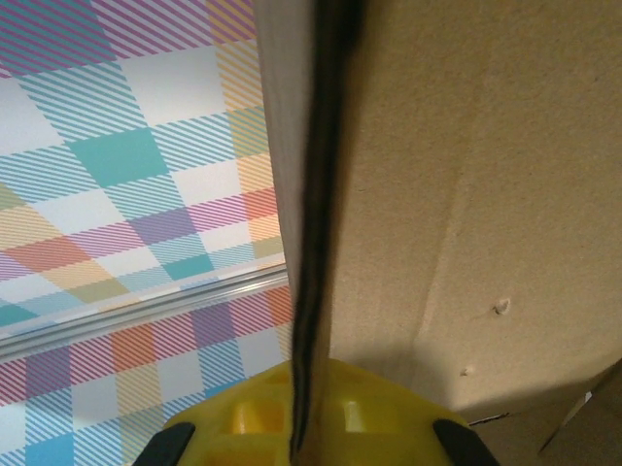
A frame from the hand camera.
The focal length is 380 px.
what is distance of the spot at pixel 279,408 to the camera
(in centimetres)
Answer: 7.1
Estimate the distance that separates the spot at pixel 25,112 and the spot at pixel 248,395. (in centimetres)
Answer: 41.5
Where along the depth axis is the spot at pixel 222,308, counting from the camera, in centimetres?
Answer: 87.3
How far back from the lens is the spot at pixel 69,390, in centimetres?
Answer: 78.2
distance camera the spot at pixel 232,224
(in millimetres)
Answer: 668
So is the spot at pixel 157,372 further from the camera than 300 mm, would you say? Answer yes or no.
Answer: Yes
